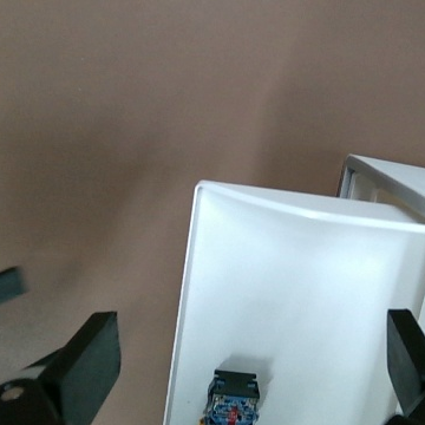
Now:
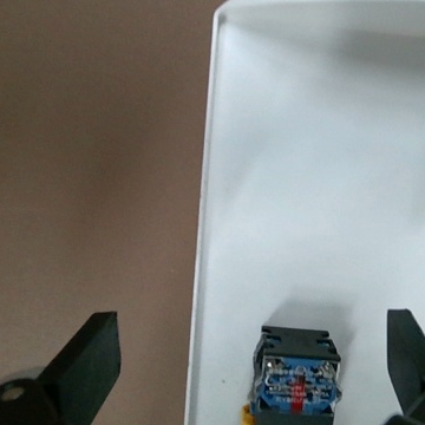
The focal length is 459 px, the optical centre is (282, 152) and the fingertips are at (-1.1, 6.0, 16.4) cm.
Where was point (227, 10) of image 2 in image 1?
[206, 188]
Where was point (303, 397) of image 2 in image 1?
[236, 418]
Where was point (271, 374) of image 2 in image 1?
[217, 404]
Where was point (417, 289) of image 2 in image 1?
[313, 352]
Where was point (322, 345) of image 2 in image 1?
[250, 386]
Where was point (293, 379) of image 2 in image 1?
[230, 408]
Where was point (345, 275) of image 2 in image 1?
[269, 341]
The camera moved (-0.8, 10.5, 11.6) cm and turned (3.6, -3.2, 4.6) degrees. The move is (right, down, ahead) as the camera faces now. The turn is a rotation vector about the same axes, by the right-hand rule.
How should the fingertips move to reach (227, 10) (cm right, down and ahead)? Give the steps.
In image 1: (206, 188)
Lens distortion: small
With the camera's turn undone = (206, 188) rotated by (-3.6, 3.2, -4.6) degrees = (236, 222)
Parallax in y = 222 - 10 = 212 px
Pixels from centre = 222 - 152 = 70 px
Depth = (focal length * move down - pixels from centre * move ahead) / parallax = (459 * 10.5 - 70 * 11.6) / 212 = (4819.5 - 812) / 212 = 4007.5 / 212 = 18.9 cm
Right of the camera = (x - centre x) * depth / focal length = (227 - 282) * 18.9 / 459 = -2.3 cm
Down from the camera = (y - centre y) * depth / focal length = (10 - 152) * 18.9 / 459 = -5.8 cm
Offset = (right, down, depth) - fingertips = (-2.3, -5.8, 18.9) - (-1.1, 6.0, 16.4) = (-1.2, -11.8, 2.5) cm
Would the fingertips close on that exact spot? no
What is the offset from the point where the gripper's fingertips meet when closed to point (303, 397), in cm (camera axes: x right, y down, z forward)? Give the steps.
In image 1: (236, 418)
Lens distortion: too large to triangulate
Depth by eye ~ 18.7 cm
Right of the camera = (x - centre x) * depth / focal length = (303 - 282) * 18.7 / 459 = 0.9 cm
Down from the camera = (y - centre y) * depth / focal length = (397 - 152) * 18.7 / 459 = 10.0 cm
Offset = (right, down, depth) - fingertips = (0.9, 10.0, 18.7) - (-1.1, 6.0, 16.4) = (2.0, 4.0, 2.3) cm
Would the fingertips close on that exact spot? no
